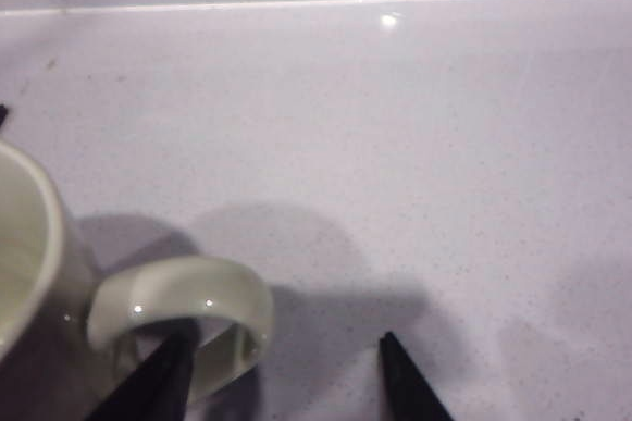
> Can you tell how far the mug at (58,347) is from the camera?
95mm, roughly.
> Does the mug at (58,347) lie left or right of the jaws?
The mug at (58,347)? left.
